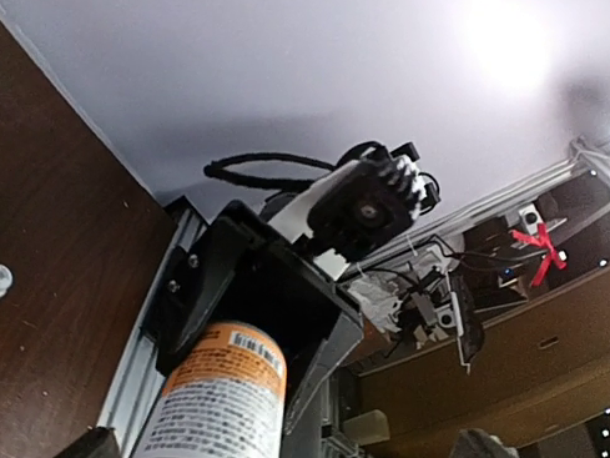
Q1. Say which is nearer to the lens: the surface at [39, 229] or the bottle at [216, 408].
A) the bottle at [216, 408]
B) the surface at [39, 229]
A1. A)

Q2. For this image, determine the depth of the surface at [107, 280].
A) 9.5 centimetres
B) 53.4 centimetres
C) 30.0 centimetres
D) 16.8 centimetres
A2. B)

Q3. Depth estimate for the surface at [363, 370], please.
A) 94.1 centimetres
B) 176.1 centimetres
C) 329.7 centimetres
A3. C)

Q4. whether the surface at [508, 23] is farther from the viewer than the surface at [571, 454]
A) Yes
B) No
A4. B)

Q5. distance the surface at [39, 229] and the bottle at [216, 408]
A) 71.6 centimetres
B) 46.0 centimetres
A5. B)

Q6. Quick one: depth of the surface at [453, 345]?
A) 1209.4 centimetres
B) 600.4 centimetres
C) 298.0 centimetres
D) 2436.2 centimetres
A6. C)

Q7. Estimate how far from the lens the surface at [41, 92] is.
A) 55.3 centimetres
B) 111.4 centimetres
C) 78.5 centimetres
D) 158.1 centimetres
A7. A)

